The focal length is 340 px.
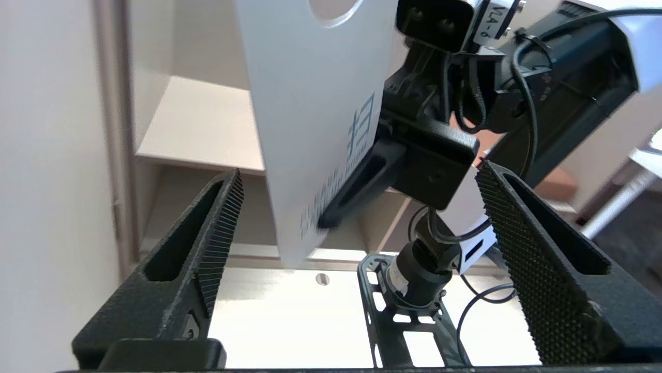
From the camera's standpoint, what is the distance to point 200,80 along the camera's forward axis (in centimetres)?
115.7

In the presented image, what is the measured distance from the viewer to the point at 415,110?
20.8 centimetres

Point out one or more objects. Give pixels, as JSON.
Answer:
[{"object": "sign", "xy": [320, 130]}]

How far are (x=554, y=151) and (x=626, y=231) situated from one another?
73.78 inches

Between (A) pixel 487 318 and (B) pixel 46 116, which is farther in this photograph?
(A) pixel 487 318

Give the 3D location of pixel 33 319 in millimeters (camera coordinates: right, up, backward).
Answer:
(-358, -150, -402)

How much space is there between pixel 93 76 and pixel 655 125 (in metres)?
1.521

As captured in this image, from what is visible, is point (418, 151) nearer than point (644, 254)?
Yes

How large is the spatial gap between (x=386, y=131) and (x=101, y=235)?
2.288 ft

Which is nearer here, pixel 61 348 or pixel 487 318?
pixel 61 348

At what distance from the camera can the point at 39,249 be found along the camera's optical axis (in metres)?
0.404

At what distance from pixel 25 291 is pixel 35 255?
0.043 metres

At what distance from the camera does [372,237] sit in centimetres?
120.2

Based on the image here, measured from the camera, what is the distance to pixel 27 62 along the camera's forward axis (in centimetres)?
35.3

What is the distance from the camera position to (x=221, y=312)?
3.204 feet

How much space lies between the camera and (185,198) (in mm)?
1199

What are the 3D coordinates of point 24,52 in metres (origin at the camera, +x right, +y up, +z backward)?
(-0.321, 0.150, -0.348)

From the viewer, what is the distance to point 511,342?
1.207m
